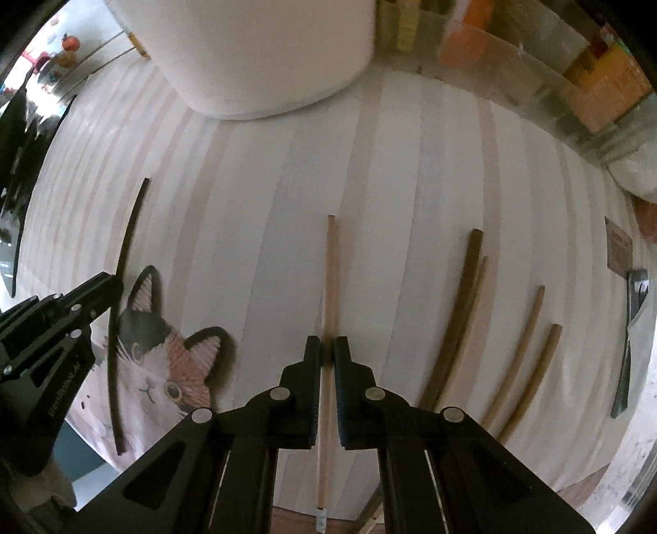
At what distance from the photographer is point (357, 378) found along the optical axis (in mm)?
89

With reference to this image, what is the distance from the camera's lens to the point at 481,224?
0.121 meters

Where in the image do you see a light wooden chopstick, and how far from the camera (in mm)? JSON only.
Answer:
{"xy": [330, 270], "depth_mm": 127}

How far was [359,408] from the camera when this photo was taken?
0.075 metres

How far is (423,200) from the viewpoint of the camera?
0.407ft

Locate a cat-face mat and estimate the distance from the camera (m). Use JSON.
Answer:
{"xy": [164, 341], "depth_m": 0.135}

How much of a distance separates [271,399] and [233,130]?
15.5 cm

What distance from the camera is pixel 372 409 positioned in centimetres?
7.2

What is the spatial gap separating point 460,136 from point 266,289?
0.482 feet

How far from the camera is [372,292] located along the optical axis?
0.125 metres

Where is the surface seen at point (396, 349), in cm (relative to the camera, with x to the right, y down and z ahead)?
(3.4, 3.7, 12.3)

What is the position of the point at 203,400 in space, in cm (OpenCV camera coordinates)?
(-7.9, 7.7, 13.1)

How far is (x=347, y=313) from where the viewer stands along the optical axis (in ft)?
0.414

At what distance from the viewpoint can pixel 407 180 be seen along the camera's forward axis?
0.409 ft

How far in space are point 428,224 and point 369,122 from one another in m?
0.070

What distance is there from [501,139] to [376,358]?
16.1 centimetres
